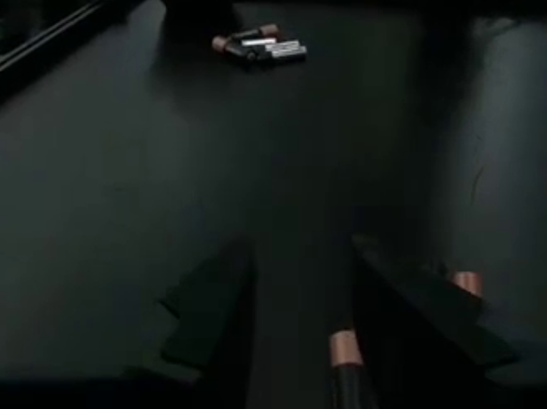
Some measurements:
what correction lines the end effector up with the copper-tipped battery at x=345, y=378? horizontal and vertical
Right: 3 centimeters / down: 10 centimeters
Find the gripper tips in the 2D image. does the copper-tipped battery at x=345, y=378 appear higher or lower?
Lower
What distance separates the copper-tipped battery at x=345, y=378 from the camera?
22 centimeters
